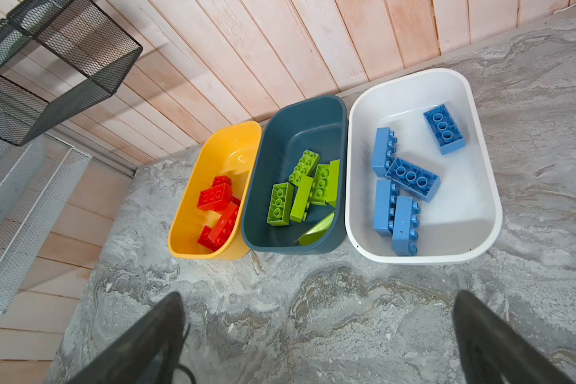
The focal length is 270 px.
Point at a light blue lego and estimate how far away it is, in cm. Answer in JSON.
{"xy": [386, 193], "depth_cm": 36.8}
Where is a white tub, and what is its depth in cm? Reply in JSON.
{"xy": [463, 215], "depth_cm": 34.3}
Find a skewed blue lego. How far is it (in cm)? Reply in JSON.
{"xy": [383, 152], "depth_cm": 40.2}
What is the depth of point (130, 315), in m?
0.55
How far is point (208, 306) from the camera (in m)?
0.47
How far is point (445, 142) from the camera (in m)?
0.38
